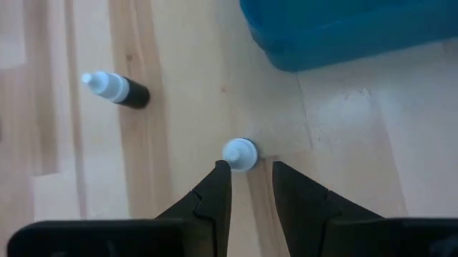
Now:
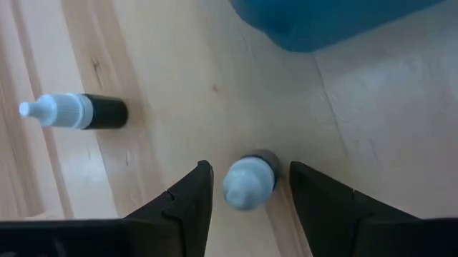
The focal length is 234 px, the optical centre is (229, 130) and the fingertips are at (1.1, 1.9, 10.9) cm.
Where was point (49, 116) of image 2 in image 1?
[101, 87]
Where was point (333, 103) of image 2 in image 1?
[307, 112]
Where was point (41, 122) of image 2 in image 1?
[92, 90]
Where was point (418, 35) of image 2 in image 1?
[370, 74]
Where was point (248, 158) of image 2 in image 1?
[242, 137]
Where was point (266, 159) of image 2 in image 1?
[253, 146]
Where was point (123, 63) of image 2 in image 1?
[152, 58]
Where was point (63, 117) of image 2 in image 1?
[108, 90]
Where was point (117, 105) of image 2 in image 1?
[144, 90]
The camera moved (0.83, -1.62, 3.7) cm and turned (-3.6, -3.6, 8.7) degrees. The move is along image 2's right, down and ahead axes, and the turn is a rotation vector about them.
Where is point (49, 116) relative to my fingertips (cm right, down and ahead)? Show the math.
Match in image 1: (101, 87)
Lens distortion: small
Corrected for the turn = (101, 87) rotated by (3.6, 3.6, -8.7) degrees = (112, 92)
Parallax in x = 112 − 49 = 63 px
Pixels from centre = 112 − 229 = -117 px
Depth = (focal length × move right − pixels from centre × move ahead) / parallax = (234 × 0.83 − (-117) × 3.7) / 63 = (194.22 − (-432.9)) / 63 = 627.12 / 63 = 10.0 cm
Right of the camera = (x − centre x) × depth / focal length = (49 − 229) × 10.0 / 234 = -7.7 cm
Down from the camera = (y − centre y) × depth / focal length = (116 − 130) × 10.0 / 234 = -0.6 cm
Offset = (right, down, depth) − fingertips = (-7.7, -0.6, 10.0) − (1.1, 1.9, 10.9) = (-8.8, -2.5, -0.9) cm
Between the fingers? no
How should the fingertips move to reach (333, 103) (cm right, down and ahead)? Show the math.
Match in image 1: (307, 112)
Lens distortion: small
Corrected for the turn = (307, 112) rotated by (3.6, 3.6, -8.7) degrees = (319, 83)
Parallax in y = 83 − 103 = -20 px
Pixels from centre = 83 − 130 = -47 px
Depth = (focal length × move down − pixels from centre × move ahead) / parallax = (234 × (-1.62) − (-47) × 3.7) / (-20) = (-379.08 − (-173.9)) / (-20) = -205.18 / (-20) = 10.3 cm
Right of the camera = (x − centre x) × depth / focal length = (333 − 229) × 10.3 / 234 = 4.6 cm
Down from the camera = (y − centre y) × depth / focal length = (103 − 130) × 10.3 / 234 = -1.2 cm
Offset = (right, down, depth) − fingertips = (4.6, -1.2, 10.3) − (1.1, 1.9, 10.9) = (3.5, -3.1, -0.6) cm
Between the fingers? no
